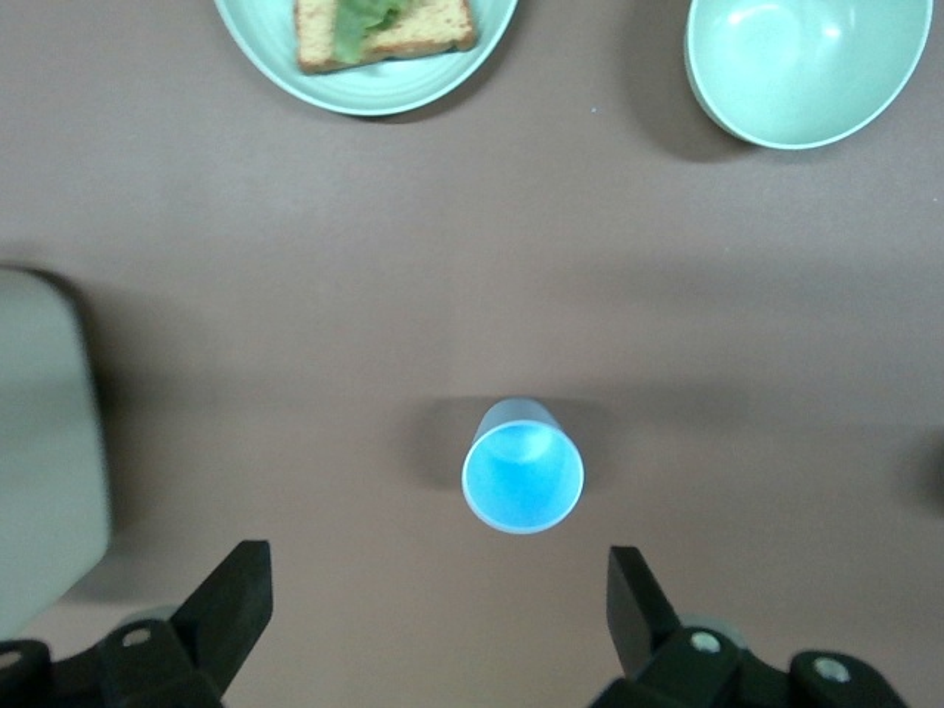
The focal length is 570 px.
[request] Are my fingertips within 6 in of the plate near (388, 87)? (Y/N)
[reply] N
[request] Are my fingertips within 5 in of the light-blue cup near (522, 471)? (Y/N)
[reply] N
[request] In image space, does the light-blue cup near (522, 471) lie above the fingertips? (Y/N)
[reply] Y
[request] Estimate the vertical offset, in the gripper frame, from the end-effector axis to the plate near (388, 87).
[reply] 8.9 in up
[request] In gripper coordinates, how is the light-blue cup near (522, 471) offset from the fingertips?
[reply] 1.8 in right, 1.8 in down, 10.7 in forward
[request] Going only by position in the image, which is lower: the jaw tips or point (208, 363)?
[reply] the jaw tips
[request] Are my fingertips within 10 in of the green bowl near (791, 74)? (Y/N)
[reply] N
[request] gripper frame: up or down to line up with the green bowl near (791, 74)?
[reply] up
